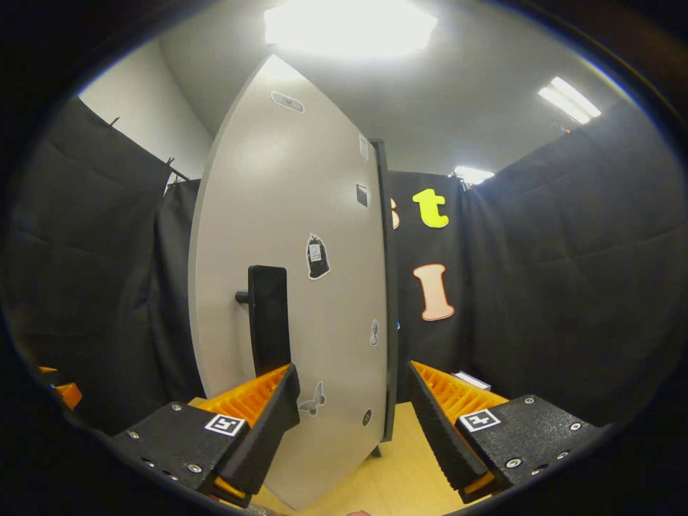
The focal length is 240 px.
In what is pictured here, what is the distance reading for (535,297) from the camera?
674 millimetres

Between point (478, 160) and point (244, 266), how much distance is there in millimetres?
2974

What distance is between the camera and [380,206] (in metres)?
0.440

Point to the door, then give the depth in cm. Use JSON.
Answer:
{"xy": [297, 237], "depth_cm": 21.6}

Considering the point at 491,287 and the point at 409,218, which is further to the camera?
the point at 409,218

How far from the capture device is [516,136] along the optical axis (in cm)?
156.5

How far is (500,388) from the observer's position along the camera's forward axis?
2.210 ft

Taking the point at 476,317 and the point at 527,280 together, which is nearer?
the point at 527,280

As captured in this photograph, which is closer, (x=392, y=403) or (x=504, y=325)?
(x=392, y=403)

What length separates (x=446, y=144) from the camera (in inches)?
79.89

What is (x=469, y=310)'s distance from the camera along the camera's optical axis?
97.1 centimetres

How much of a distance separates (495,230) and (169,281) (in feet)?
5.195

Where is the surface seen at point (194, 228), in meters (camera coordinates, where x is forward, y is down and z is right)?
(0.127, -0.023, -0.099)

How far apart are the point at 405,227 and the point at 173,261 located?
1.148 m

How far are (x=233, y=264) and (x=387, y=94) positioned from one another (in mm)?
2101

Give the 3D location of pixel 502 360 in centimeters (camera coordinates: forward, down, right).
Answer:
(73.5, 50.6, 69.5)

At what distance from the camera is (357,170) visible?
1.198 ft

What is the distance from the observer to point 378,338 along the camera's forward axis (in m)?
0.365
